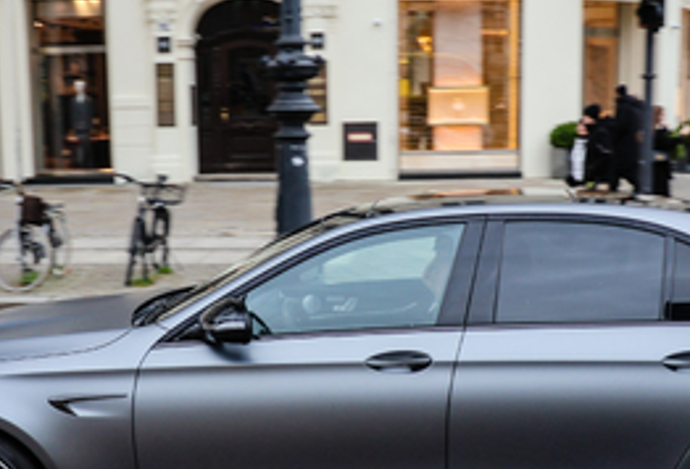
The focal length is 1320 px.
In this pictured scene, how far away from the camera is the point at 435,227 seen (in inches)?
189

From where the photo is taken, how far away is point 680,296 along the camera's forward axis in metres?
4.64

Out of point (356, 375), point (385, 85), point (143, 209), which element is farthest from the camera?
point (385, 85)

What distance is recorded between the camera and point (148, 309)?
200 inches

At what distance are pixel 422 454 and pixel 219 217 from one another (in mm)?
15698

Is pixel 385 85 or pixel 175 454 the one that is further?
pixel 385 85

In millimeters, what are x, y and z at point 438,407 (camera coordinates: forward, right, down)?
(4512, 322, 595)

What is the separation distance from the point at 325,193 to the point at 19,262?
393 inches

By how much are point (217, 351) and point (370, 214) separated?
0.80m

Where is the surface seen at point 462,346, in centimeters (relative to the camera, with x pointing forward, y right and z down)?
(457, 41, 39)

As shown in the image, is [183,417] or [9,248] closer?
[183,417]

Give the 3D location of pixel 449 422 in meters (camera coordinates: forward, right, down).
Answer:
(4.51, 0.36, 0.65)

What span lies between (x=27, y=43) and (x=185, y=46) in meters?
3.38

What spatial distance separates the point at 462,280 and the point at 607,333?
0.54m

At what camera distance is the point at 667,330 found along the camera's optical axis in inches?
180

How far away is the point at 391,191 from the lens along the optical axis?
76.7 ft

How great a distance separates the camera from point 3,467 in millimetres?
4686

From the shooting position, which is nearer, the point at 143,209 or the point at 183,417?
the point at 183,417

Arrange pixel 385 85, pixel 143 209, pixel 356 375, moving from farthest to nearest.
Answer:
pixel 385 85 → pixel 143 209 → pixel 356 375

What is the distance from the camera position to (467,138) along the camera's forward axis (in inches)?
1003

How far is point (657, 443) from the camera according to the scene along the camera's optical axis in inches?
176

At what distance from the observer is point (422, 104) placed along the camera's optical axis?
2550 cm

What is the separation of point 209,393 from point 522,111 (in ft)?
69.1
